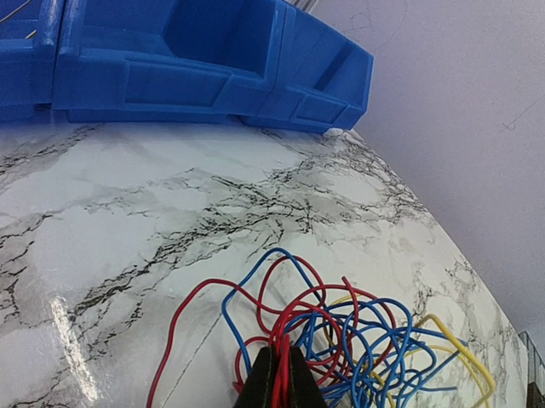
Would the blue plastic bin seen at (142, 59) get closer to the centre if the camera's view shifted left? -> yes
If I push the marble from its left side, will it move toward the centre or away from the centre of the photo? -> toward the centre
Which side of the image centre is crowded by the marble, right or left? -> left
